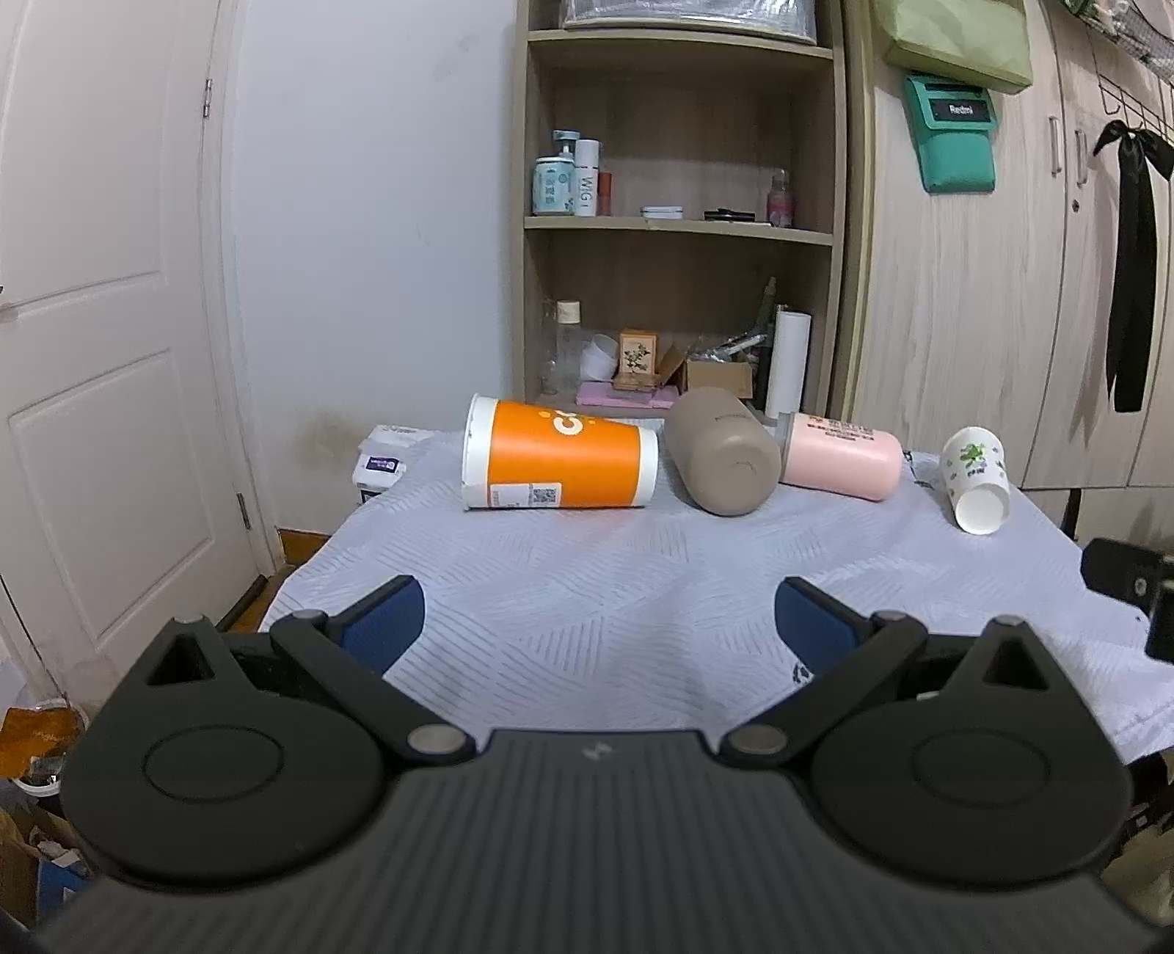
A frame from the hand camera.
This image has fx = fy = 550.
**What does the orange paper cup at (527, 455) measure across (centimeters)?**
My estimate is 7.0 centimeters.

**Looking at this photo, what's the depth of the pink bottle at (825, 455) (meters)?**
0.429 meters, roughly.

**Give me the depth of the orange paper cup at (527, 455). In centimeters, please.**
38.1 centimeters from the camera.

